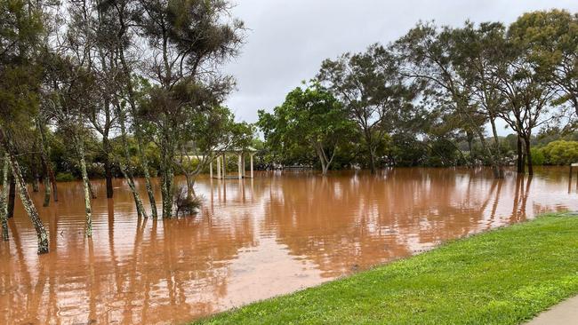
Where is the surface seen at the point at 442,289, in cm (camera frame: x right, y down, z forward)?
(189, 156, 531)

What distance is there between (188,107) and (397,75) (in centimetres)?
2461

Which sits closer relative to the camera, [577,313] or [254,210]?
[577,313]

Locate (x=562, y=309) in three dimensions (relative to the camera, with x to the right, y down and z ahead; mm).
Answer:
(2708, 1458, 4262)

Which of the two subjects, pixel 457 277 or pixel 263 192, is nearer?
pixel 457 277

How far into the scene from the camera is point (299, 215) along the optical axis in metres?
15.7

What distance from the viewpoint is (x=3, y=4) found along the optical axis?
8727 mm

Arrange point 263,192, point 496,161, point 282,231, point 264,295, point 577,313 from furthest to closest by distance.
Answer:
1. point 496,161
2. point 263,192
3. point 282,231
4. point 264,295
5. point 577,313

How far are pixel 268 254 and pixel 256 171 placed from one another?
43.4 metres

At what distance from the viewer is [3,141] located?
953 centimetres

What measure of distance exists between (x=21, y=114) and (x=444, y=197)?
16.9 m

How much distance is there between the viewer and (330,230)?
12383 mm

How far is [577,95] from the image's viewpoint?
28453 millimetres

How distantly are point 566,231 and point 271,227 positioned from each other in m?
7.68

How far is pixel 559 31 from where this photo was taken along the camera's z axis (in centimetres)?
2739

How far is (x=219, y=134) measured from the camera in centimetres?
2019

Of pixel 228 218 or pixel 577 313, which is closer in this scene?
pixel 577 313

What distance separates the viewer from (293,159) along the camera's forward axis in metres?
56.8

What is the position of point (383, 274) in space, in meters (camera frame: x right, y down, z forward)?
(1.44, 1.71, 6.56)

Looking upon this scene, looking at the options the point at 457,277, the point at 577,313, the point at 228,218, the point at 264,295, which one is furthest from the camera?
the point at 228,218

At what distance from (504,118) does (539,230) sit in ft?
89.5

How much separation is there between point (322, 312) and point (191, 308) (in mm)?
2382

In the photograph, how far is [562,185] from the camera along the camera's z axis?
24.2 metres
